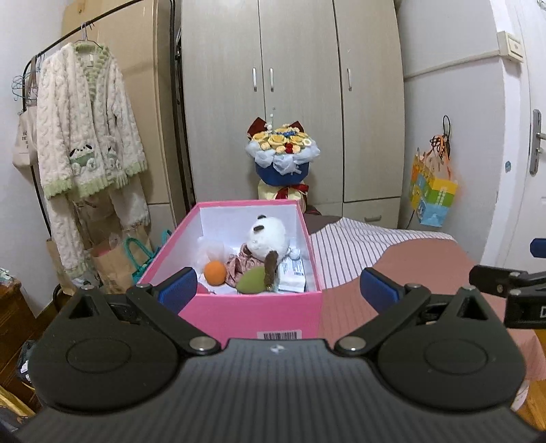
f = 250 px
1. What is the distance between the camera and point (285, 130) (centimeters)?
91.0 centimeters
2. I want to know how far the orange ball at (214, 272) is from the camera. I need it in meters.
0.412 meters
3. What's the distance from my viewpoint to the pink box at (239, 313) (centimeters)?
24.5 centimeters
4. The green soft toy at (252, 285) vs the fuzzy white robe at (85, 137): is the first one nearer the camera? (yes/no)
Yes
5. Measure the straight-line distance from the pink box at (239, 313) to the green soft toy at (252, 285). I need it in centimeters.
10.2 centimeters
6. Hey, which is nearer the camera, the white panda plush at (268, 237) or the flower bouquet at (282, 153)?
The white panda plush
